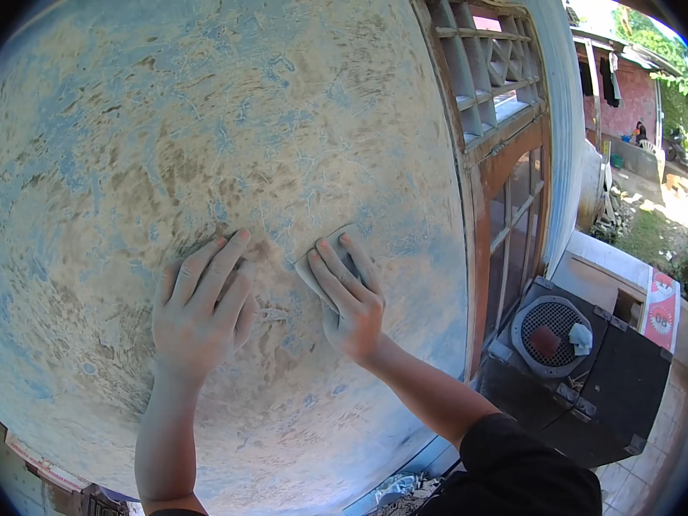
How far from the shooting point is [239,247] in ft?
0.753

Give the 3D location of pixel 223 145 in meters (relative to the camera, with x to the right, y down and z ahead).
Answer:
(-0.110, -0.104, 0.207)

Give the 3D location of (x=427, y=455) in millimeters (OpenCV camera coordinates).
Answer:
(452, 1062, 1077)

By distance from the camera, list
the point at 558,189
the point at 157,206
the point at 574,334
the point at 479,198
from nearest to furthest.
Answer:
the point at 157,206 < the point at 479,198 < the point at 574,334 < the point at 558,189

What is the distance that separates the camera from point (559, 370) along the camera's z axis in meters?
0.611

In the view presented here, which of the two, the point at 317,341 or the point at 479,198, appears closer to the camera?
the point at 317,341

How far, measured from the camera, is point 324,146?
0.858 feet

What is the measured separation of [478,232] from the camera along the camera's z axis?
519 mm

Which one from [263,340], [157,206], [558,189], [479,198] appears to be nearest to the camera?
[157,206]

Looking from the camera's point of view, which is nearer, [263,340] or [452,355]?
[263,340]

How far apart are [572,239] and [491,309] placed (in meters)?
1.491

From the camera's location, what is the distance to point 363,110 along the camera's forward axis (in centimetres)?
26.8

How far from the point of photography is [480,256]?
0.566 meters

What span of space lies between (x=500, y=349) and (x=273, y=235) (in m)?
0.889

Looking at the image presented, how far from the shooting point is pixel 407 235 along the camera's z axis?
386 millimetres

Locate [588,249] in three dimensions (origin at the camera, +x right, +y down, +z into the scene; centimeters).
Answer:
(190.4, -8.6, 139.5)

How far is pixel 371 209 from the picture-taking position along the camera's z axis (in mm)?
330

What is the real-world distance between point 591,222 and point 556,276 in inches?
70.99

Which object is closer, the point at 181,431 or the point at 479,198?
the point at 181,431

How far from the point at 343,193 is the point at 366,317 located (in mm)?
143

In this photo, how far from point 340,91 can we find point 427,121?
0.478ft

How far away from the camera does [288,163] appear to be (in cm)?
24.8

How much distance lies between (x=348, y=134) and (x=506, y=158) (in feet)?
1.452
